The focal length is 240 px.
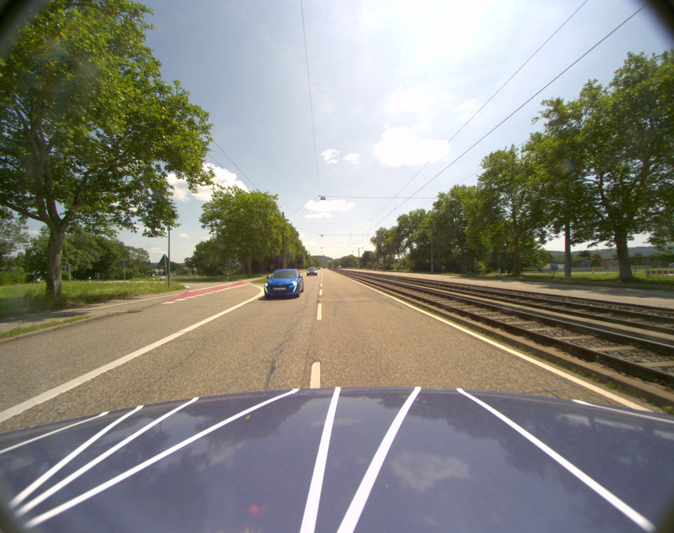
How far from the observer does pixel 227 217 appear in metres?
36.9

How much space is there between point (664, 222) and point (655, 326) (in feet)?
73.3

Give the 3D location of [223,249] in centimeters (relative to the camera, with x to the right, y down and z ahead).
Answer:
(-1699, -283, 3493)

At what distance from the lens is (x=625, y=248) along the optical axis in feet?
63.5

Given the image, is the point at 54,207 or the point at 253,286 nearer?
the point at 54,207

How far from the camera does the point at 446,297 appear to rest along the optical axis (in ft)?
40.8

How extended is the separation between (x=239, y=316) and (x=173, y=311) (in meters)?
3.47

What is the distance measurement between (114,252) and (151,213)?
81361mm

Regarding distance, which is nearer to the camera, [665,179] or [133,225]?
[133,225]

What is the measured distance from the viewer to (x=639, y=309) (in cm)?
871

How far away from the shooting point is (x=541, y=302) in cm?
1049

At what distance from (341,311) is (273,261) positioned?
68.2 metres

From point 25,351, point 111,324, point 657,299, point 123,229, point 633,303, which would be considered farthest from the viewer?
point 123,229

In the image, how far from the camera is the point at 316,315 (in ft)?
26.7

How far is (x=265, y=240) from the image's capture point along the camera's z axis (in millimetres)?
35854

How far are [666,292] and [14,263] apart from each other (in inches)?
3211

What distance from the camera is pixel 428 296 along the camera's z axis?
13296 millimetres

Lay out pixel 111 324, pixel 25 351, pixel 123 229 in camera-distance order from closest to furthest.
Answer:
pixel 25 351 < pixel 111 324 < pixel 123 229

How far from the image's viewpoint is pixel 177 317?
8.68 meters

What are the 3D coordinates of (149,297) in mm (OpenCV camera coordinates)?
(-11362, 1725, 14259)

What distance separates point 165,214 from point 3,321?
8.89 m

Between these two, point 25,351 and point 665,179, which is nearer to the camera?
point 25,351

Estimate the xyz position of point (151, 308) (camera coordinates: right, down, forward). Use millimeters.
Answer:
(-8590, 1792, 10907)
